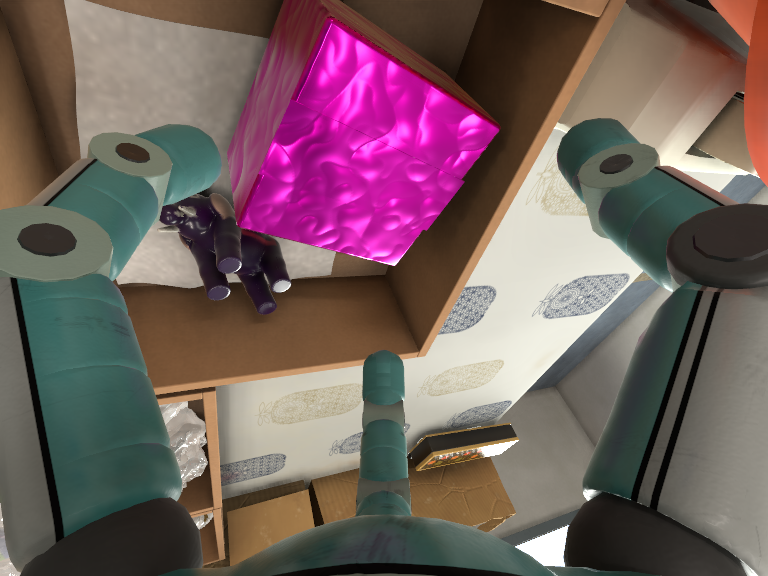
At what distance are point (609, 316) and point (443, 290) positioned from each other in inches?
101.78

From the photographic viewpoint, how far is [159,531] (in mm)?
47

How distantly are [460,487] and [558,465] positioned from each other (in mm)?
2370

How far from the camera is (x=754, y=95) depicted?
97 millimetres

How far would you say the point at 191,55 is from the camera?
165mm

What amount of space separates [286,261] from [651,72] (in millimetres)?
222

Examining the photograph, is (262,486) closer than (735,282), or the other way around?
(735,282)

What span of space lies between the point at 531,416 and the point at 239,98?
307.1cm

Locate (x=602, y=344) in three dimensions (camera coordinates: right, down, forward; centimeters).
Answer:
(148.9, 38.5, 270.8)

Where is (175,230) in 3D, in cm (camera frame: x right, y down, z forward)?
(-10.3, -2.8, 19.6)

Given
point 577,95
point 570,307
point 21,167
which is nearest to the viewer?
point 21,167

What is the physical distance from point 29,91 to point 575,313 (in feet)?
1.68

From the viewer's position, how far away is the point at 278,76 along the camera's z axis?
14.9 centimetres

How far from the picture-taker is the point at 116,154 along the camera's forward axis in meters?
0.09

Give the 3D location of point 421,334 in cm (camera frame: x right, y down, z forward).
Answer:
(2.5, 3.0, 26.0)

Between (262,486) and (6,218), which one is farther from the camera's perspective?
(262,486)

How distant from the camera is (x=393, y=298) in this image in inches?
11.53

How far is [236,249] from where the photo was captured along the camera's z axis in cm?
18.8

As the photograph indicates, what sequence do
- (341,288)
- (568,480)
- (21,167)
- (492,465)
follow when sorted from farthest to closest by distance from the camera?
(568,480)
(492,465)
(341,288)
(21,167)

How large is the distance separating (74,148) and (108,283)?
156 millimetres

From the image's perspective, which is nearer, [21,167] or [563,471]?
[21,167]

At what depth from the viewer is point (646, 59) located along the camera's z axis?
0.19 m

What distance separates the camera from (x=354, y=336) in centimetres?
25.9
